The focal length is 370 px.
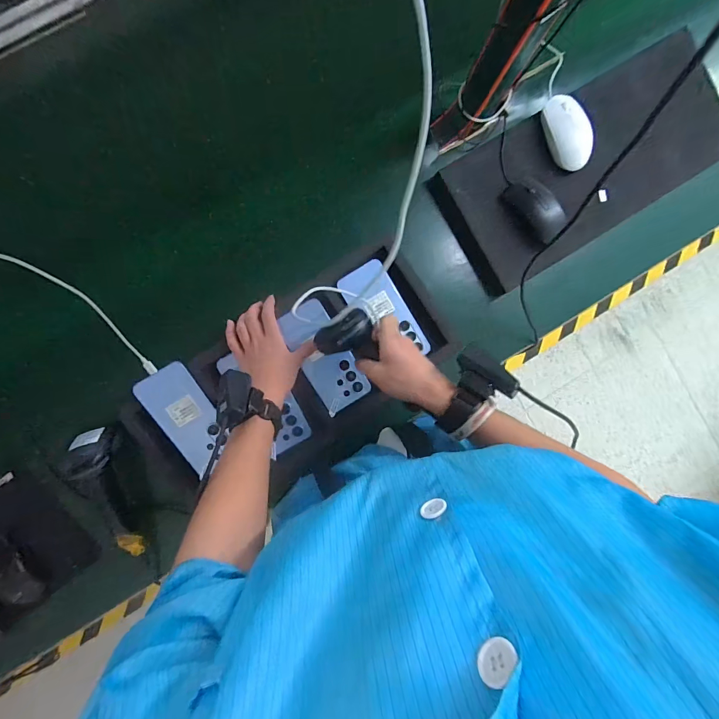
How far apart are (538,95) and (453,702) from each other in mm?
787

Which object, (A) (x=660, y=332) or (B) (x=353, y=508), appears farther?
(A) (x=660, y=332)

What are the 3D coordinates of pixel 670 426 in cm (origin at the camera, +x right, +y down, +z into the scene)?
(114.3, 24.5, 137.6)

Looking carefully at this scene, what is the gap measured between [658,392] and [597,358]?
0.251 meters

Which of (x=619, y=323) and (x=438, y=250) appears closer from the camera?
(x=438, y=250)

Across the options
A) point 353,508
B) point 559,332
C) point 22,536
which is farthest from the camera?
point 559,332

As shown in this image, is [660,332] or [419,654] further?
[660,332]

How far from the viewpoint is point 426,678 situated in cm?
18.8

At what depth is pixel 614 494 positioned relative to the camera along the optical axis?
27.8cm

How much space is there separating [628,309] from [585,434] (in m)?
0.480

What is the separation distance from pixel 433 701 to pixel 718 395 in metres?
1.753

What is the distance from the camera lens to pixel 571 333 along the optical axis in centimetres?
136.8

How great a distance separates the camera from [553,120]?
1.831 ft

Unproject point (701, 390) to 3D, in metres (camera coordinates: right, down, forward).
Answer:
(1.254, 0.113, 1.372)

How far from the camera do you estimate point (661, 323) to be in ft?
4.465

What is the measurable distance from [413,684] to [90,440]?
0.524 meters

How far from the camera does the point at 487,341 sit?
67.4 centimetres

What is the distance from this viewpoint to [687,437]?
54.33 inches

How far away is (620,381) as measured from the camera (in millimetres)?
1369

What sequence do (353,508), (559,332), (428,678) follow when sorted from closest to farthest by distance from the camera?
(428,678) < (353,508) < (559,332)

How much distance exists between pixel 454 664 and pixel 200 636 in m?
0.158

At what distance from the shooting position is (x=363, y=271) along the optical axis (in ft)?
1.887

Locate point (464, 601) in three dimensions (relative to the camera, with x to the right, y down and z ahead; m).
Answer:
(0.061, 0.142, 0.220)
